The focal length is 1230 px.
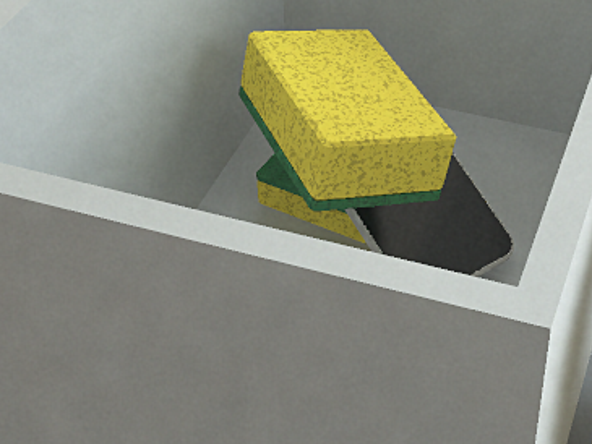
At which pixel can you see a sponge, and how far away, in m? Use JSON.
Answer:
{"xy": [344, 119], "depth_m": 0.606}

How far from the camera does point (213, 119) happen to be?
73.6 cm

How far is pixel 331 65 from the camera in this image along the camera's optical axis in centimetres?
64.9

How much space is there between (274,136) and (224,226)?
9.15 inches

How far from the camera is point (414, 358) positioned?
0.408 meters

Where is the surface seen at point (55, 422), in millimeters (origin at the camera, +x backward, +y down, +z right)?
(-517, 81, -97)

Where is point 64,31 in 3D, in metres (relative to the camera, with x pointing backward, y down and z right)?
(-0.551, -0.084, -0.102)

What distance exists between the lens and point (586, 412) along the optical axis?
62.3 centimetres

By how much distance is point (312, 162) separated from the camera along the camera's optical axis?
0.600 meters

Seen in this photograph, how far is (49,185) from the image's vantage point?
433mm

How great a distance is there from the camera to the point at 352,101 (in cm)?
62.2

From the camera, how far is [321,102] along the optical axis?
0.615m
